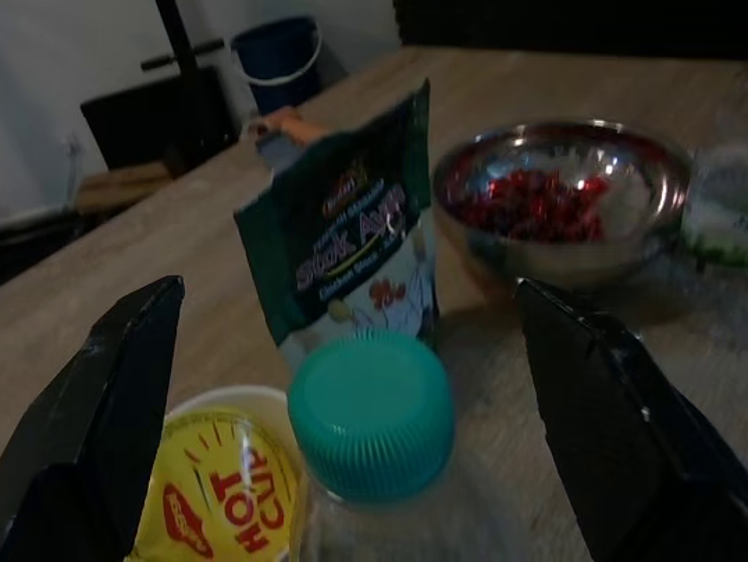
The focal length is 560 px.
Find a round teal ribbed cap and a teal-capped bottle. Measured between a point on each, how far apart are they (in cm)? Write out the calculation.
Round teal ribbed cap: at (369, 398), depth ≈ 11.3 cm
Teal-capped bottle: at (387, 493), depth ≈ 11.0 cm
Offset across the image ≈ 1.8 cm
Depth offset = 11.3 - 11.0 = 0.3 cm
Distance = √(offset across the image² + depth offset²) = √(1.8² + 0.3²) = 1.8 cm
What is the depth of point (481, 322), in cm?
38.3
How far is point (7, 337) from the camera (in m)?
0.55
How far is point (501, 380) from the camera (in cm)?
34.1
